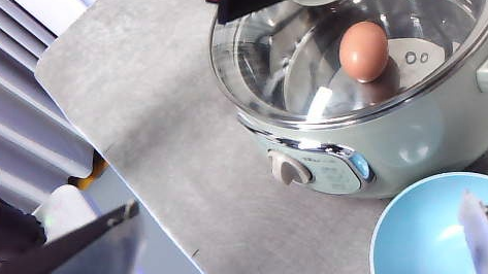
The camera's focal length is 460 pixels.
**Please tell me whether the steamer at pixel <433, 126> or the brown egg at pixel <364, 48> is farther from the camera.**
the brown egg

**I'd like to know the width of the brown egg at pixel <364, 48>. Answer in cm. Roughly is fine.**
roughly 4 centimetres

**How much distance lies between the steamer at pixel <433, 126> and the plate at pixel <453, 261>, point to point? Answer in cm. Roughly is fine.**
roughly 11 centimetres

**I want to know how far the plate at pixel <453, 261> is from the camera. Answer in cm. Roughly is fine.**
roughly 35 centimetres

